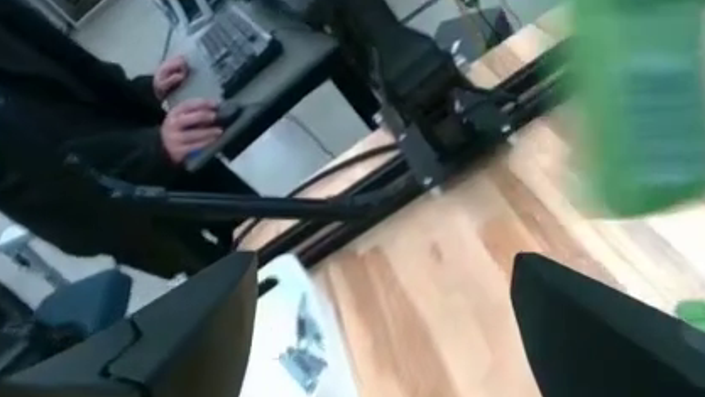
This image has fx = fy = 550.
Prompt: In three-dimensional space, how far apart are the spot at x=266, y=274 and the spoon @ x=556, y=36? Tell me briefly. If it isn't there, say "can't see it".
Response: can't see it

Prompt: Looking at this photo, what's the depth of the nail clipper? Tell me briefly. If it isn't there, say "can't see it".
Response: can't see it

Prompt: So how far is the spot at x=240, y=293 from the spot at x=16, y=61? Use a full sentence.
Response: Going straight from the spot at x=240, y=293 to the spot at x=16, y=61 covers 46.0 inches.

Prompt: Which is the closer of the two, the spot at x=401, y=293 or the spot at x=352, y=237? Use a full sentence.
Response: Between the spot at x=401, y=293 and the spot at x=352, y=237, the lens is nearest to the spot at x=401, y=293.

